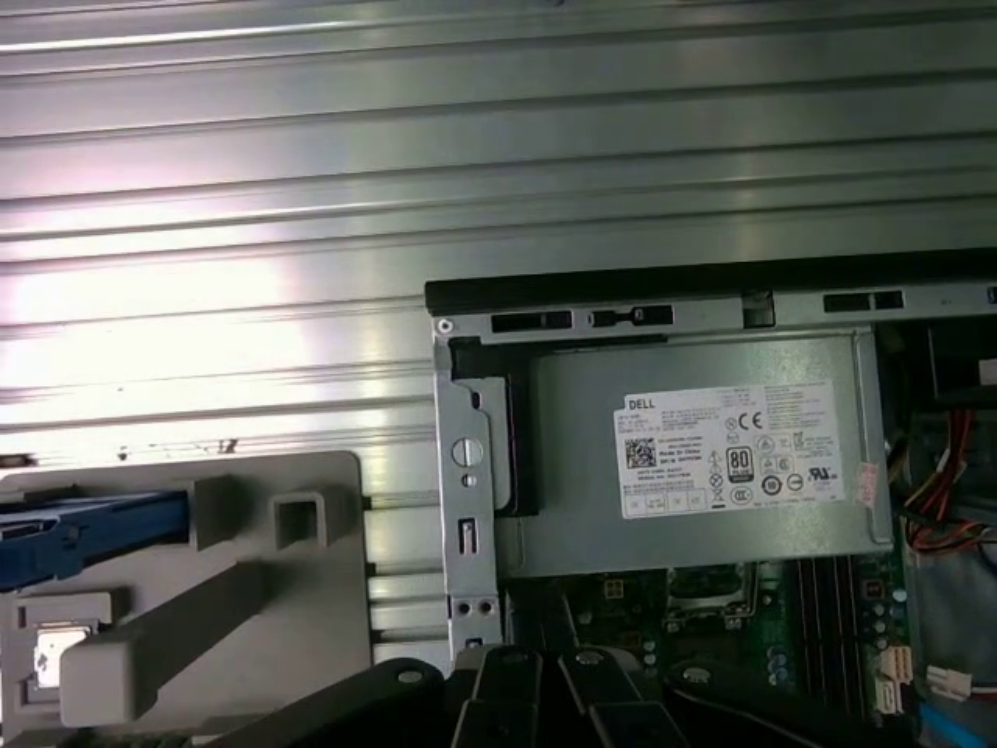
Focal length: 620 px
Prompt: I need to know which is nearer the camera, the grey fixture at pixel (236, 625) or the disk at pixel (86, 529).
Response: The disk.

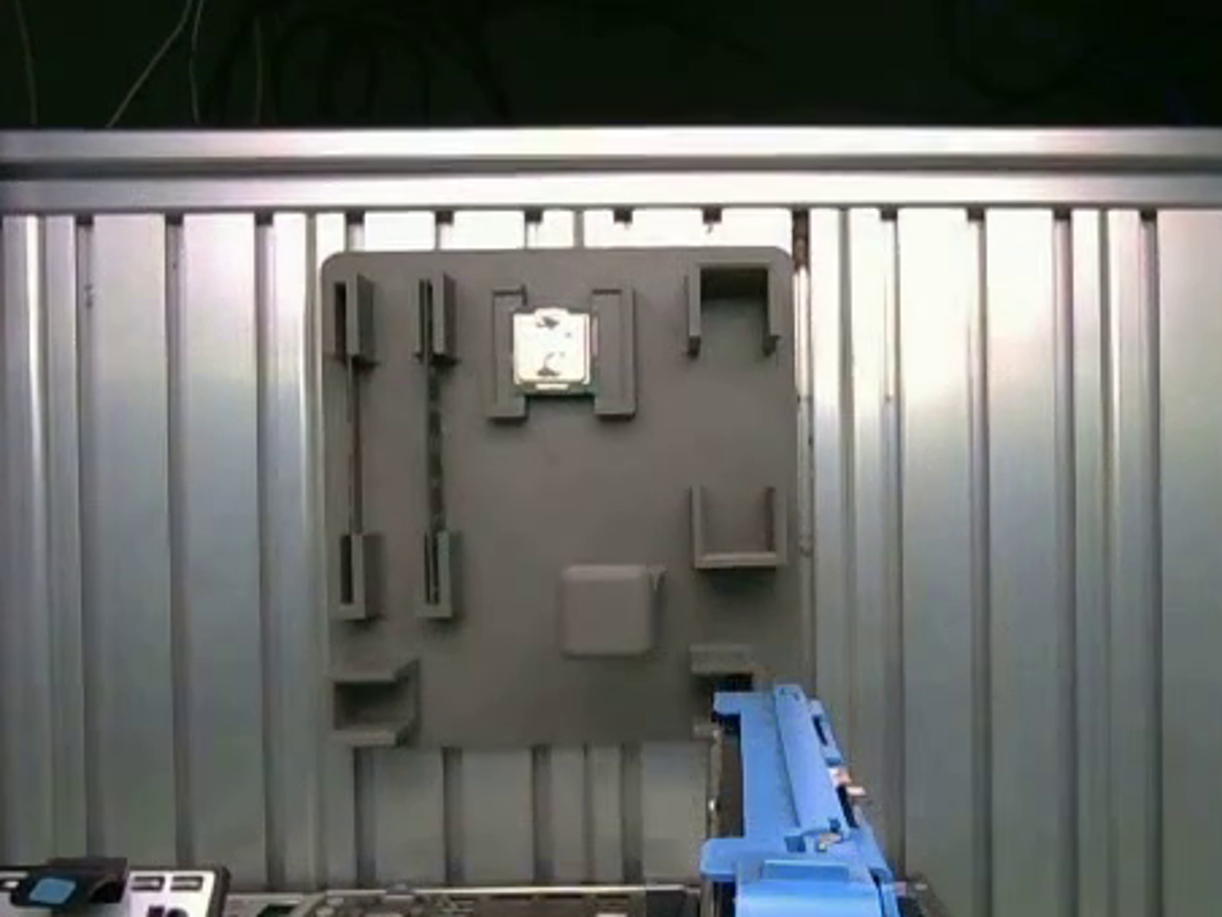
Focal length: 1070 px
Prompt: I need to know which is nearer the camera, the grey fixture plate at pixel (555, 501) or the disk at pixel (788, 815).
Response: The disk.

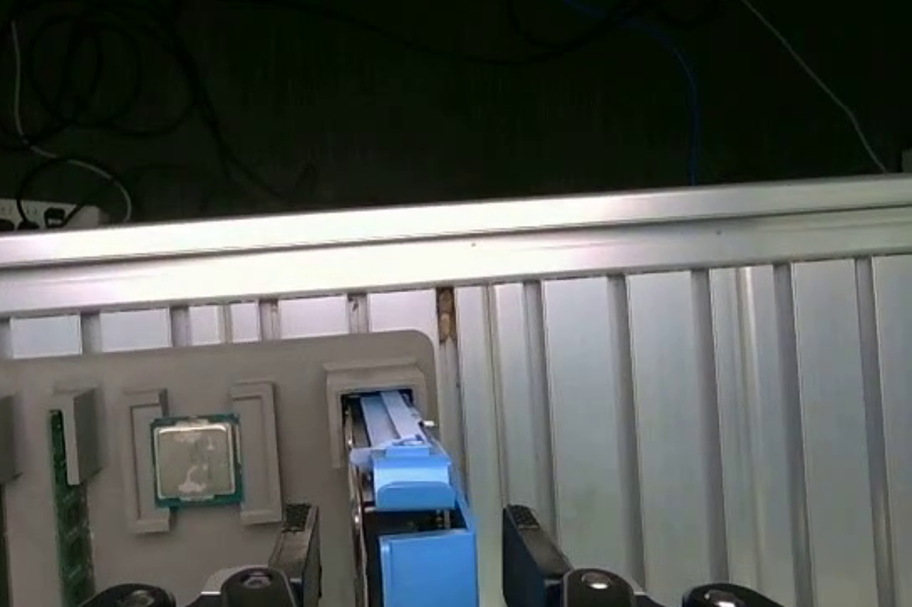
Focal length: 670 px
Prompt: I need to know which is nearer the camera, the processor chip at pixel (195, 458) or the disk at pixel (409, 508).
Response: The disk.

